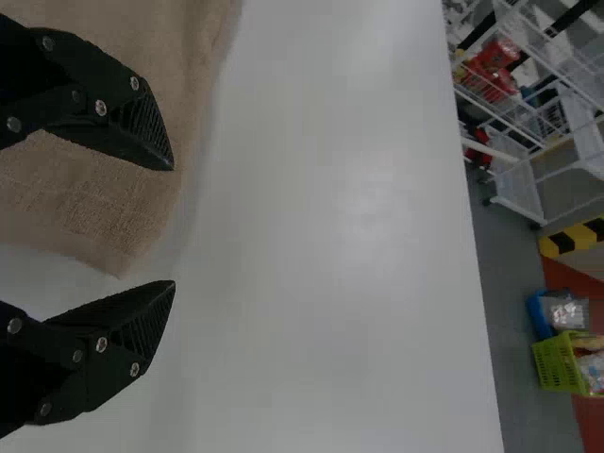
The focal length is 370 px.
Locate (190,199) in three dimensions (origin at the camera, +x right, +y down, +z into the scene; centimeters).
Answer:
(-9.7, -2.1, 31.2)

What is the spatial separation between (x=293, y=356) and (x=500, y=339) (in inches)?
65.20

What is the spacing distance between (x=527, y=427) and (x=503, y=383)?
18.5cm

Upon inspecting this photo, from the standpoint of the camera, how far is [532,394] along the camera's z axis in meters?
1.599

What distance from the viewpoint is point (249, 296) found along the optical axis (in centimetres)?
30.2

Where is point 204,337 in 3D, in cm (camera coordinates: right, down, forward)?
(-7.5, 8.3, 27.3)

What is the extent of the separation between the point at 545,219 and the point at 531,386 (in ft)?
3.084

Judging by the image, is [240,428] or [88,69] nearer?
[88,69]

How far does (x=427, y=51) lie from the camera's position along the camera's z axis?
2.029 feet

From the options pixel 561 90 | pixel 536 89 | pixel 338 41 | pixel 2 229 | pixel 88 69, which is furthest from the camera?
pixel 536 89

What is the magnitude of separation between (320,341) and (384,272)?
105mm

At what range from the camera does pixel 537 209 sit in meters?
2.077

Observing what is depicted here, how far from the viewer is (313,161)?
39.6 centimetres

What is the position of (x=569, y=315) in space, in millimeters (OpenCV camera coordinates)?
(1232, 429, 1723)

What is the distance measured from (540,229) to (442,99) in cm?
190.1

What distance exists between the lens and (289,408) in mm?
280

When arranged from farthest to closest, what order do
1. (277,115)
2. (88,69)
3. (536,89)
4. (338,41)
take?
1. (536,89)
2. (338,41)
3. (277,115)
4. (88,69)

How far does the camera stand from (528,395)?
1588 millimetres

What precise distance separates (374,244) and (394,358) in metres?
0.112

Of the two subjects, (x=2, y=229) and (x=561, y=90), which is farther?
(x=561, y=90)

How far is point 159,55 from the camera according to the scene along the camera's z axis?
316 millimetres

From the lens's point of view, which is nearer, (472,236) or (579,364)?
(472,236)

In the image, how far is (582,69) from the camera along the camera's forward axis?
5.758 ft
